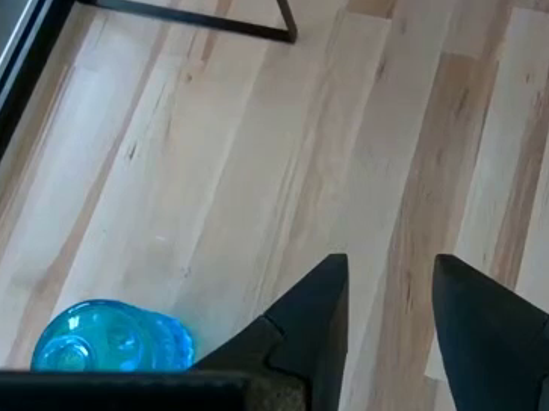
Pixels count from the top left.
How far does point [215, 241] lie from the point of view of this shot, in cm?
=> 36.6
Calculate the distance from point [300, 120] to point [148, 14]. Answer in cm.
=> 16.8
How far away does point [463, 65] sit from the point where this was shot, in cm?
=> 34.6
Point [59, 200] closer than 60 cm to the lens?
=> Yes
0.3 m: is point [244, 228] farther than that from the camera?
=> Yes
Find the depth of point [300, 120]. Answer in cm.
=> 37.1
